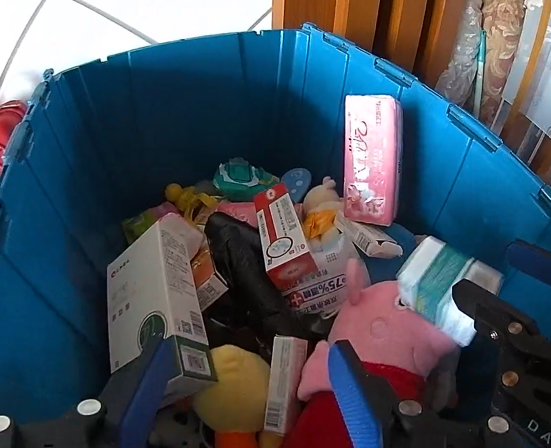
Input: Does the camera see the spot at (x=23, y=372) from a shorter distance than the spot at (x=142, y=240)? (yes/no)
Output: yes
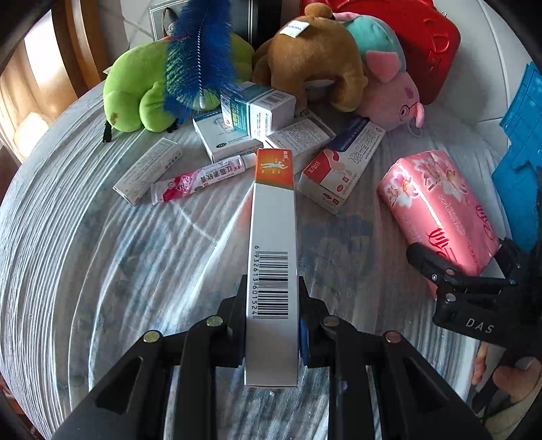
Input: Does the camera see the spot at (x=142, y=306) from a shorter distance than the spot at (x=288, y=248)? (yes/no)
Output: no
